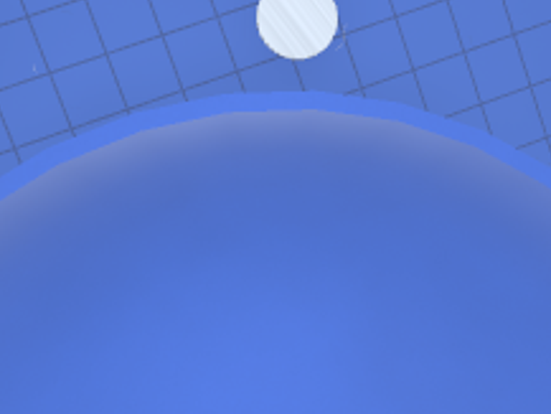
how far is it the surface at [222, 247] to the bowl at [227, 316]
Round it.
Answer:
2 cm
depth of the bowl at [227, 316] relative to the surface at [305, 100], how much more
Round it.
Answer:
6 cm
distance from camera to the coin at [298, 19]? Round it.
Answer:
17 cm
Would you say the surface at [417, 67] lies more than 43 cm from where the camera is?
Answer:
no
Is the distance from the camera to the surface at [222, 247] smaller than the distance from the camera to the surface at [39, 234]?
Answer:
no
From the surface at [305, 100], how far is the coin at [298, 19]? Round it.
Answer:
6 cm
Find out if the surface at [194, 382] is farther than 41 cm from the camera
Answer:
no
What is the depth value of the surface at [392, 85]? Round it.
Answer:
18 cm
